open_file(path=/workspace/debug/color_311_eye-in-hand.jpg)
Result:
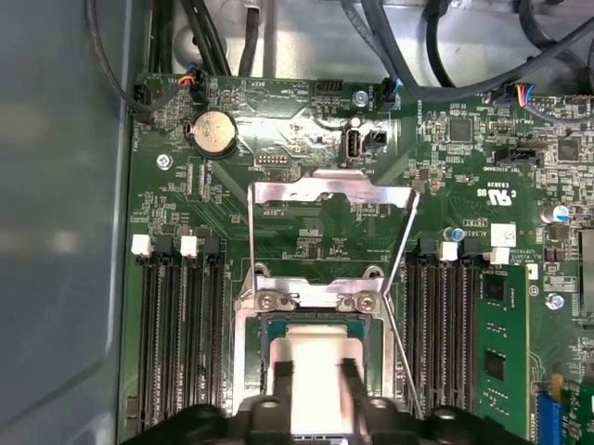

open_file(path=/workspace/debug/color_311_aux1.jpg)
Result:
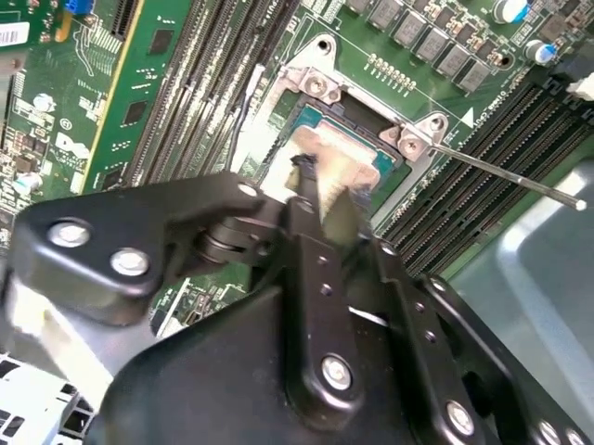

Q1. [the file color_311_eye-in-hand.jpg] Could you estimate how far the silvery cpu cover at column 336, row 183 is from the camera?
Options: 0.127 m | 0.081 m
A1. 0.127 m

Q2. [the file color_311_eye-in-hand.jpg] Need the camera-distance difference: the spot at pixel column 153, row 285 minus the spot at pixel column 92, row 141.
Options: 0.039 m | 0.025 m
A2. 0.025 m

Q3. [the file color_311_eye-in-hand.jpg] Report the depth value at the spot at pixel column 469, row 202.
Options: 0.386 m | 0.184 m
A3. 0.184 m

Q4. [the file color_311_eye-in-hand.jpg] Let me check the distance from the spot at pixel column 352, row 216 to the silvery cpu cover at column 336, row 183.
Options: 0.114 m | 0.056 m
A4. 0.056 m

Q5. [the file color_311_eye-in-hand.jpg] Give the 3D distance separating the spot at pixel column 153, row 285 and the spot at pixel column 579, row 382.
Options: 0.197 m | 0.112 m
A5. 0.197 m

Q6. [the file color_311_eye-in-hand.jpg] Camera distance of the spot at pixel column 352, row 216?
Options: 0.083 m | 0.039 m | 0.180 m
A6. 0.180 m

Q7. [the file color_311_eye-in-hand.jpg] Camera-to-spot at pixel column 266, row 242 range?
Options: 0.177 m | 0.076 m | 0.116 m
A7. 0.177 m

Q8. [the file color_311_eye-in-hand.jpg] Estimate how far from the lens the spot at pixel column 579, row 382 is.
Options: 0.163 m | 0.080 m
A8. 0.163 m

